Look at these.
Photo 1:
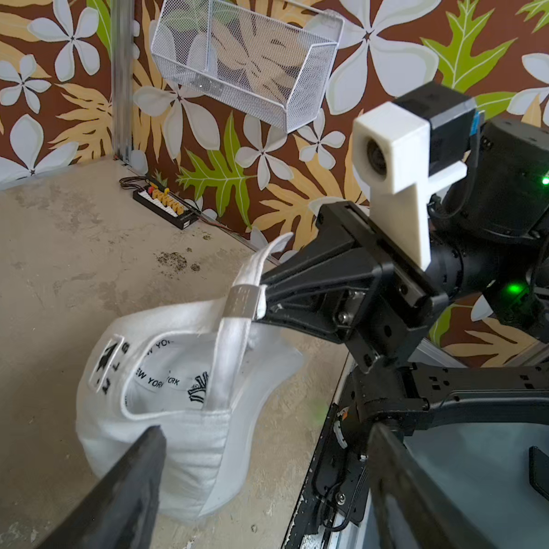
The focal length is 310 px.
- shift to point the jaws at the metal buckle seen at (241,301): Left: 1.5 cm; up: 0.0 cm.
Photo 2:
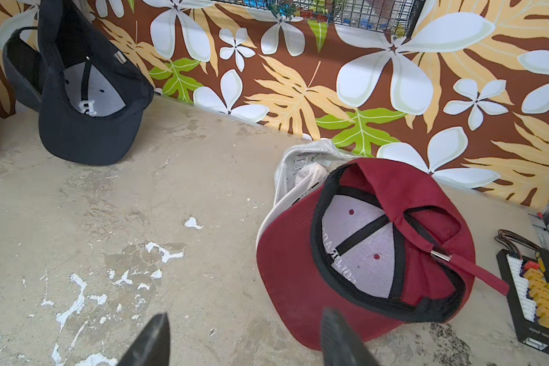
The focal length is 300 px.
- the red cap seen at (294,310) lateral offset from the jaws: Right: 6.3 cm.
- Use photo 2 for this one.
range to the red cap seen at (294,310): 37.6 cm.
